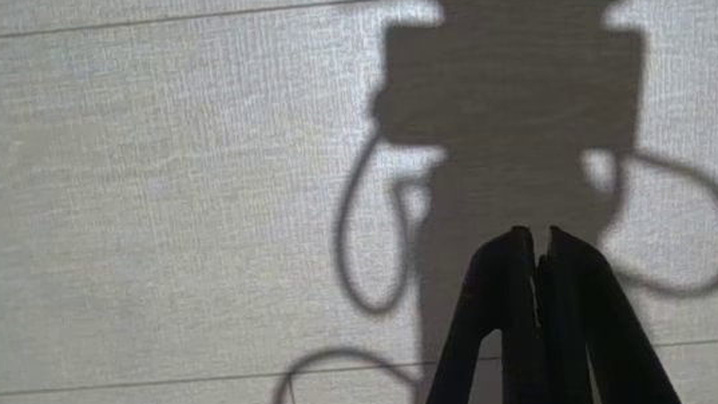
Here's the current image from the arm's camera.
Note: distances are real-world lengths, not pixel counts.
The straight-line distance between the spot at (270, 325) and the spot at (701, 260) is 0.241 metres.
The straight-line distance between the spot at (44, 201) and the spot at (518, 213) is 0.256 metres.
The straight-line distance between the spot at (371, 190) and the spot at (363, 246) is 0.032 metres.
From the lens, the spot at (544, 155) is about 0.454 metres away.
